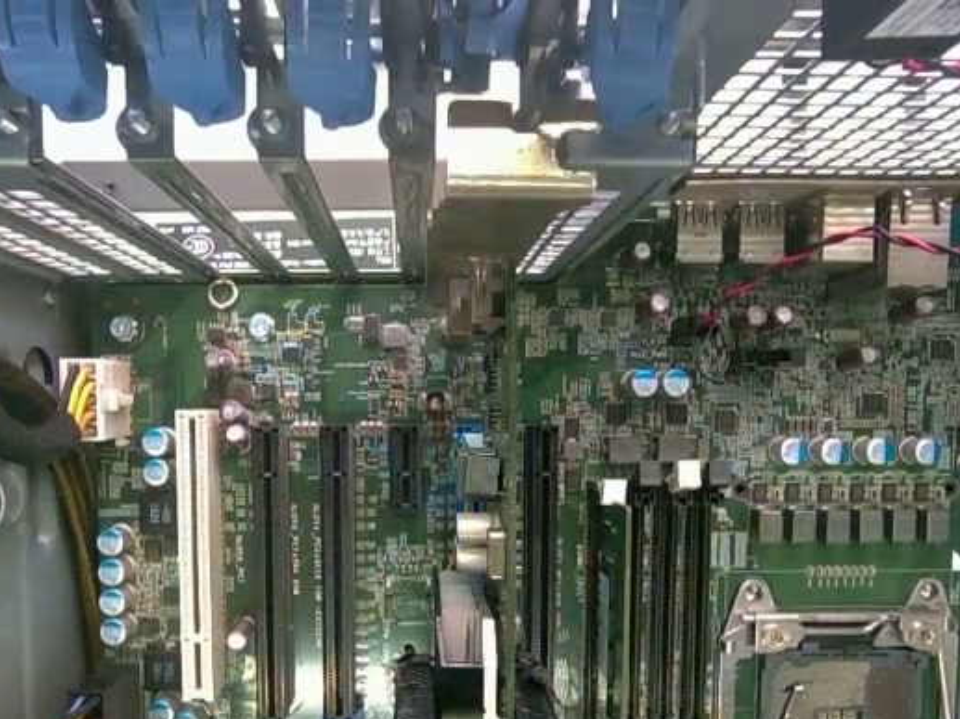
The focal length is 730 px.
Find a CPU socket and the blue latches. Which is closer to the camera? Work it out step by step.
CPU socket: at (845, 716), depth ≈ 22.8 cm
Blue latches: at (186, 56), depth ≈ 9.7 cm
Comparison: 9.7 < 22.8
Closer: blue latches
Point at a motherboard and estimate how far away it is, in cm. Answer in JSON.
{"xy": [390, 370], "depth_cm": 22.2}
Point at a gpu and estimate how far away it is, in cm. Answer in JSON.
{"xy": [463, 679], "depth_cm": 13.9}
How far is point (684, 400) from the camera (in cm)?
22.3
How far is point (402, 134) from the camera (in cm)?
11.2
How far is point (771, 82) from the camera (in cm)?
13.0
